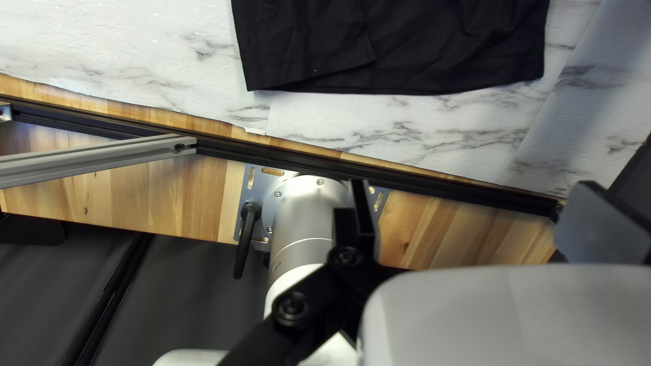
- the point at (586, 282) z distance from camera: 7.5 cm.
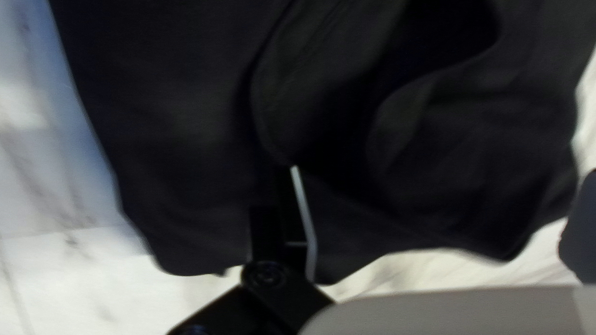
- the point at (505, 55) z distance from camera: 21.0 cm.
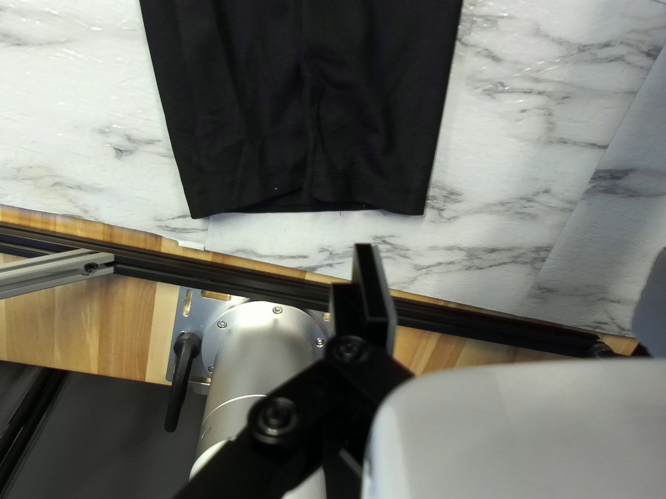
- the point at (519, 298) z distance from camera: 48.2 cm.
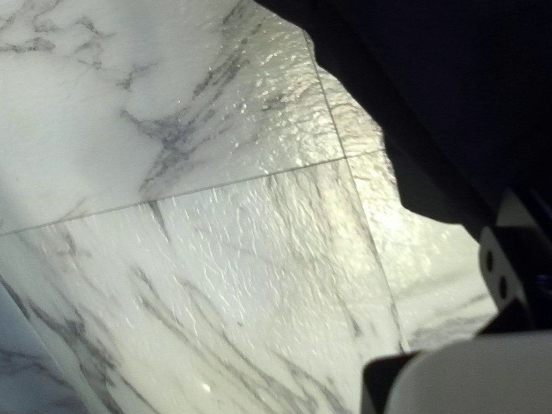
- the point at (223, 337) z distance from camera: 35.2 cm.
